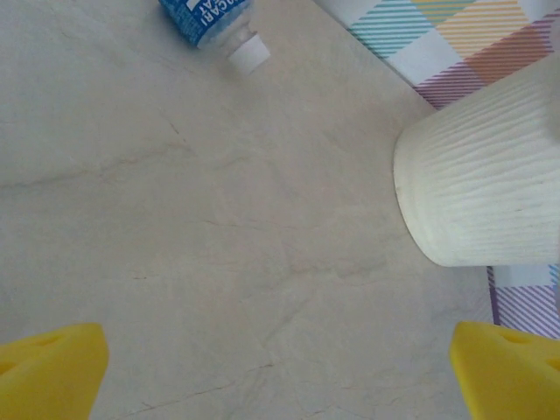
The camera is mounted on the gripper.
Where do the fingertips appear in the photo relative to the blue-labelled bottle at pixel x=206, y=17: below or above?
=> Below.
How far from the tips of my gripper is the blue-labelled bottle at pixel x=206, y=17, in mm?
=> Approximately 236 millimeters.
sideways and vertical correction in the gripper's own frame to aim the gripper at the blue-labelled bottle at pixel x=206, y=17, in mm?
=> 50 millimeters to the left, then 90 millimeters up.
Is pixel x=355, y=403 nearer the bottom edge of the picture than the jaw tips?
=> Yes.
